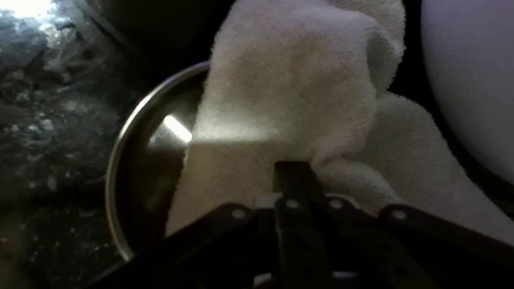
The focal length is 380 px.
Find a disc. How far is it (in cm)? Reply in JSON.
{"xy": [144, 180], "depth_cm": 18.7}
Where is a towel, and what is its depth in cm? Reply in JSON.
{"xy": [281, 85], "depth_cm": 15.7}
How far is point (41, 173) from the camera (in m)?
0.179
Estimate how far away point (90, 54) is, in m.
0.177
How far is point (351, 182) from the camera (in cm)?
15.4
